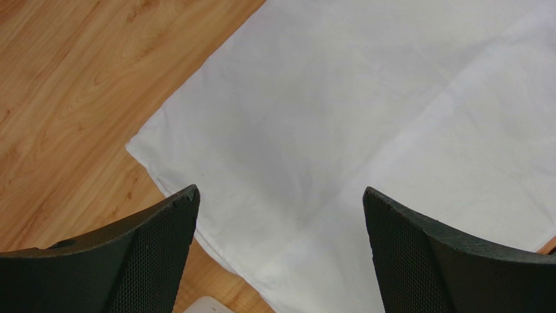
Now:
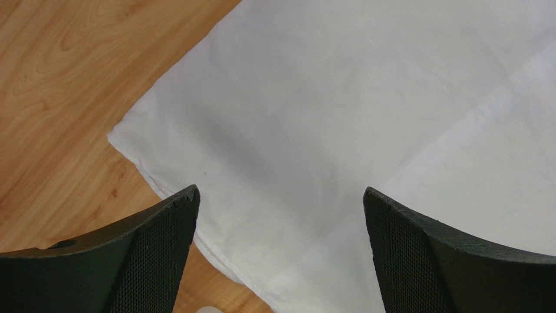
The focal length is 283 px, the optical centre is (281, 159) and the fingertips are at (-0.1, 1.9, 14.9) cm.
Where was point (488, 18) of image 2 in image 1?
[423, 39]
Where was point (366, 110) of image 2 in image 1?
[331, 117]
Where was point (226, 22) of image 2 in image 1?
[216, 55]
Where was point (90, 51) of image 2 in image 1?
[114, 84]
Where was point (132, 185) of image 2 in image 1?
[143, 188]
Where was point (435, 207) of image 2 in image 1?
[406, 200]
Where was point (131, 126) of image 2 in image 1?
[144, 137]
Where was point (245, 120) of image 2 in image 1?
[234, 129]
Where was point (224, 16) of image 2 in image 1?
[214, 51]
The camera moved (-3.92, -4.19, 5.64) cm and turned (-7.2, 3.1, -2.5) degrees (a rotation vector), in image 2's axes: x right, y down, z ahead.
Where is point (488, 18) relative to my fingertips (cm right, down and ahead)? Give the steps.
Same point in image 1: (423, 39)
Lens distortion: small
Without the rotation = (423, 39) rotated by (7.2, -3.1, 2.5) degrees = (418, 5)
Shift in x = 418 - 488 = -70 px
Pixels from centre = 418 - 281 = 137 px
Depth = (focal length · move right - pixels from centre · move ahead) / shift = (283 · (-3.92) - 137 · 5.64) / (-70) = (-1109.36 - 772.68) / (-70) = -1882.04 / (-70) = 26.9 cm
Right of the camera ≈ 20.0 cm
Down from the camera ≈ -13.6 cm
Offset = (right, down, depth) - fingertips = (20.0, -13.6, 26.9) - (-0.1, 1.9, 14.9) = (20.1, -15.5, 12.0) cm
Between the fingers? no
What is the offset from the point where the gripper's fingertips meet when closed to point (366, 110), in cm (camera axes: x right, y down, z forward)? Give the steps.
Same point in image 1: (331, 117)
Lens distortion: small
Without the rotation = (331, 117) rotated by (7.2, -3.1, 2.5) degrees = (319, 82)
Shift in x = 319 - 366 = -47 px
Pixels from centre = 319 - 281 = 38 px
Depth = (focal length · move right - pixels from centre · move ahead) / shift = (283 · (-3.92) - 38 · 5.64) / (-47) = (-1109.36 - 214.32) / (-47) = -1323.68 / (-47) = 28.2 cm
Right of the camera = (x - centre x) · depth / focal length = (366 - 281) · 28.2 / 283 = 8.5 cm
Down from the camera = (y - centre y) · depth / focal length = (110 - 159) · 28.2 / 283 = -4.9 cm
Offset = (right, down, depth) - fingertips = (8.5, -4.9, 28.2) - (-0.1, 1.9, 14.9) = (8.6, -6.8, 13.3) cm
Between the fingers? no
